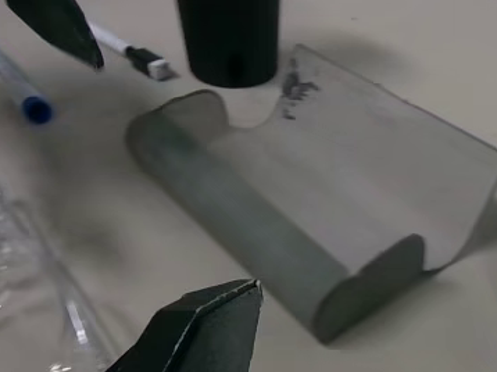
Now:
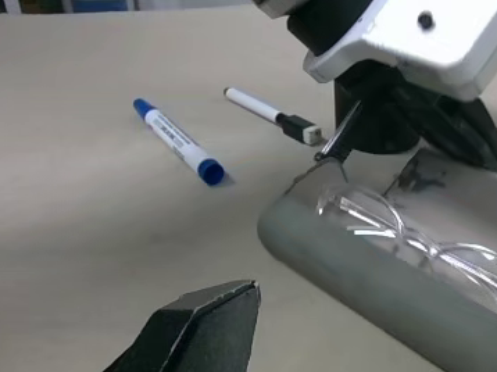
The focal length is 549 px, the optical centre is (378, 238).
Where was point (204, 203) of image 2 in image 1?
[22, 142]
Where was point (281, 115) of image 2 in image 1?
[129, 48]
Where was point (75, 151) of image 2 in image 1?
out of view
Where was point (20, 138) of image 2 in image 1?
out of view
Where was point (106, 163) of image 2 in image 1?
out of view
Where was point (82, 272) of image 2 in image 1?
out of view
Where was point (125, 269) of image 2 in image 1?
out of view
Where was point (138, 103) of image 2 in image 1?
out of view
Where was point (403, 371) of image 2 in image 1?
hidden
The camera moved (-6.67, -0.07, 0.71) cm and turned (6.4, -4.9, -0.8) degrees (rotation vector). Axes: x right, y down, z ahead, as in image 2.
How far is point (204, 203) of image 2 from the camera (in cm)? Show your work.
Match in image 1: (22, 142)
Lens distortion: too large to triangulate
Depth by eye ≈ 29.3 cm
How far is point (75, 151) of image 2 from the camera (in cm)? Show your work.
Match in image 1: out of view, so can't triangulate
Depth by eye ≈ 33.2 cm
